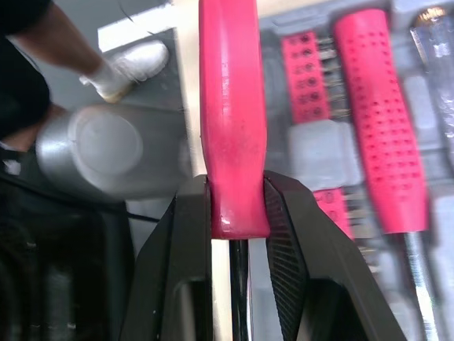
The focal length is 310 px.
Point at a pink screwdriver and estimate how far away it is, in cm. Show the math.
Pixel: (232, 103)
Opposite edges: (206, 161), (264, 160)
Size in the image = sqrt((264 - 206)**2 + (161 - 160)**2) = 58 px
Actual size ~ 1.7 cm
Distance from the camera = focal length * actual size / size in the image = 310 * 1.7 / 58 = 9.1 cm
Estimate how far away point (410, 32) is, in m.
0.15
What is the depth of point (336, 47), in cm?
15.3
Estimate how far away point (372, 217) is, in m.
0.13
